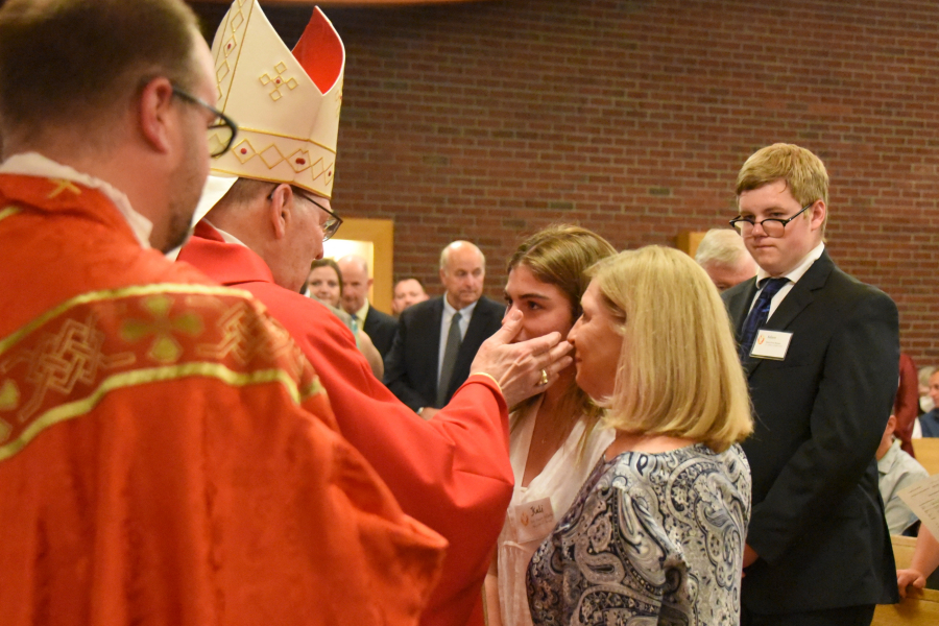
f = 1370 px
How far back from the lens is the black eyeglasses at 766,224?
It's roughly 245.9 centimeters from the lens.

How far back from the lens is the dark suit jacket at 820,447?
It's roughly 230.3 centimeters from the lens.

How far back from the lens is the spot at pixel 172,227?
It's roughly 146.6 centimeters from the lens.

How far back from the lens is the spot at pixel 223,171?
It's roughly 186.4 centimeters from the lens.

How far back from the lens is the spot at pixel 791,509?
It's roughly 228.5 centimeters from the lens.

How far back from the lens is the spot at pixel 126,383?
It's roughly 136.5 centimeters from the lens.

